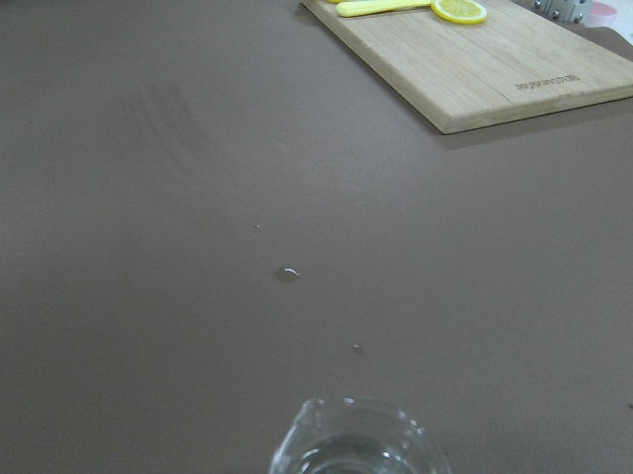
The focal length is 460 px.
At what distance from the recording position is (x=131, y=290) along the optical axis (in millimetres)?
242

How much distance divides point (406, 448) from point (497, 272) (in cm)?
13.6

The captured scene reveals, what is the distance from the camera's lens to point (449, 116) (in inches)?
14.03

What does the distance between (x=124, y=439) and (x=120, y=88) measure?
1.024ft

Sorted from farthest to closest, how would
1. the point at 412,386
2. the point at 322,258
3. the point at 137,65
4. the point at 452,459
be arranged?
the point at 137,65 → the point at 322,258 → the point at 412,386 → the point at 452,459

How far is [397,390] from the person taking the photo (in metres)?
0.21

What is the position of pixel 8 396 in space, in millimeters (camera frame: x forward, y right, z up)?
(198, -135, -70)

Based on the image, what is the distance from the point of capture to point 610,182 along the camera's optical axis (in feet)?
1.09

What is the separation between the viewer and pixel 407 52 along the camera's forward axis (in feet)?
1.44

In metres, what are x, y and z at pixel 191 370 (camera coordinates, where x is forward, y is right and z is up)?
(0.211, -0.058, -0.063)

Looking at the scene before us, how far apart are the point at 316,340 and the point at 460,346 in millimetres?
72

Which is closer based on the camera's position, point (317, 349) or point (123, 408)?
point (123, 408)

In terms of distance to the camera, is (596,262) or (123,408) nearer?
(123,408)

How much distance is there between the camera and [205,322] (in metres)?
0.23

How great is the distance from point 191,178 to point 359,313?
6.05 inches

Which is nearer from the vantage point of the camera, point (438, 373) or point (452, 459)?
point (452, 459)

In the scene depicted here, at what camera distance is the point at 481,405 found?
0.21m

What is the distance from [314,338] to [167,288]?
3.28 inches

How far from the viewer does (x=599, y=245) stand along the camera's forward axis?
0.931ft

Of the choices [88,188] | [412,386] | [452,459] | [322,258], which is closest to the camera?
[452,459]

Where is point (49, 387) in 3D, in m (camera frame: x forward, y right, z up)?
(0.202, -0.119, -0.068)

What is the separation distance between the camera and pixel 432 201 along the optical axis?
30.6 cm

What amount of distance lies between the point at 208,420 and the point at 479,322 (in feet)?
0.47
